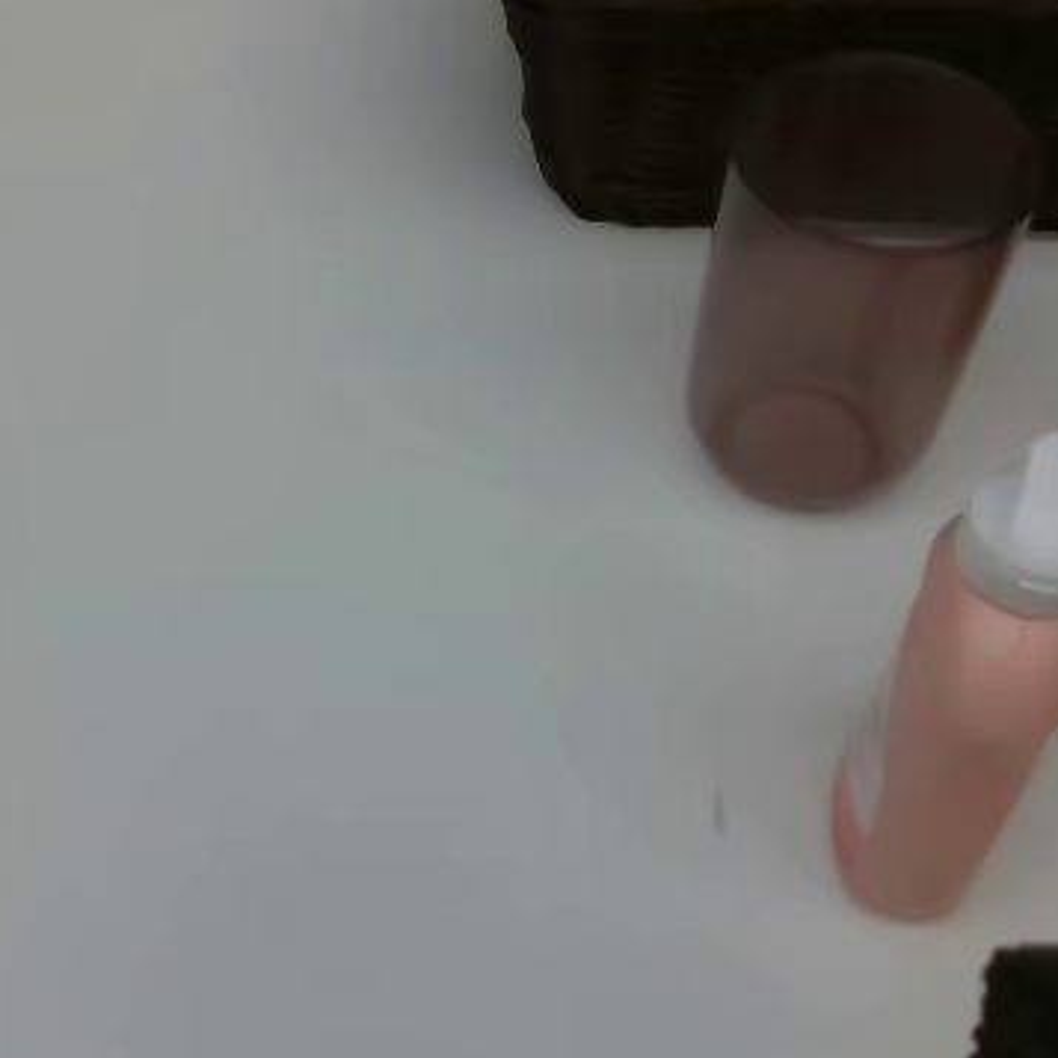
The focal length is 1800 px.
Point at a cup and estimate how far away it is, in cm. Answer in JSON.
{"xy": [852, 271], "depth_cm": 39.5}
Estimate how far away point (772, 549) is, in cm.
46.2
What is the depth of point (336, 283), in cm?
51.9
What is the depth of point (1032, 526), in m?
0.323
